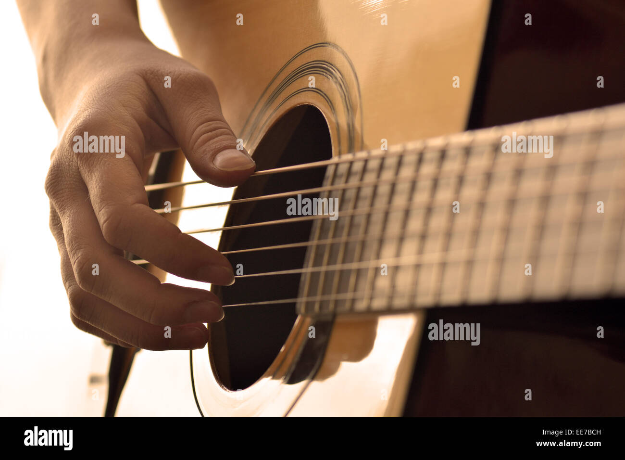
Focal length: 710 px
Say whether the point at (354, 374) is located less than 10 centimetres from the camera that shot this. Return a boolean.
false

Compute the norm of the vector from the point at (31, 353) to the guitar sound hole @ (266, 321). (in centimetres)
It comes to 13.5 centimetres.

Compared with the guitar sound hole, is the point at (31, 353) closer to the camera? Return a boolean.
false

Distance from camera to the point at (158, 238) minus distance to the point at (591, 211): what is it? (in centimetres)
4.4 centimetres.

How far is the point at (591, 211) located from the point at (158, 238)? (in centimetres)
Close to 11.3 centimetres.

